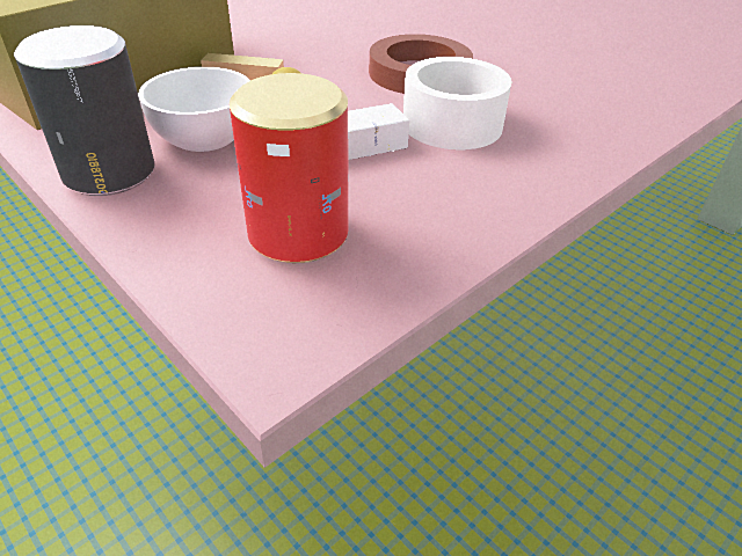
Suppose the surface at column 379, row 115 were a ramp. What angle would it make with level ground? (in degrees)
0°.
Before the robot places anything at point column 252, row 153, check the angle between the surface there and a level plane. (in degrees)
90°.
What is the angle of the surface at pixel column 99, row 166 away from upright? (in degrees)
0°.
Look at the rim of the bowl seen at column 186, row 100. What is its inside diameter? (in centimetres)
9 centimetres.
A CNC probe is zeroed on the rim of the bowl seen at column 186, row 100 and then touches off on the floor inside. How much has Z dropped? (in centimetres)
4 centimetres.
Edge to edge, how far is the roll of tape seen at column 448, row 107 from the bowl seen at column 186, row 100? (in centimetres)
14 centimetres.
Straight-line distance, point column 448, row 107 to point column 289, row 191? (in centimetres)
21 centimetres.
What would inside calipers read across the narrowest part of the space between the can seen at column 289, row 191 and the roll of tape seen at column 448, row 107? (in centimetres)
14 centimetres.
